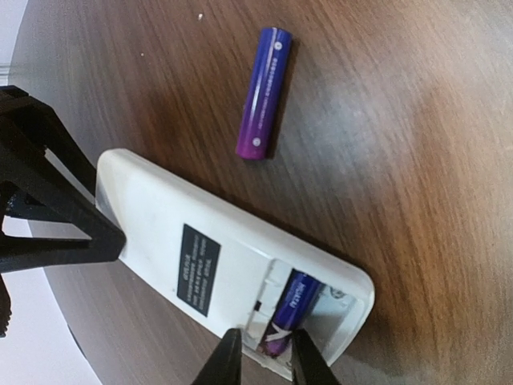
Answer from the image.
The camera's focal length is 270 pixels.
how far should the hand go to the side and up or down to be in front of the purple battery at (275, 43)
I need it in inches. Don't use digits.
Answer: Right by zero inches / up by four inches.
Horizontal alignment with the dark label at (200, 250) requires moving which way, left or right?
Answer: Left.
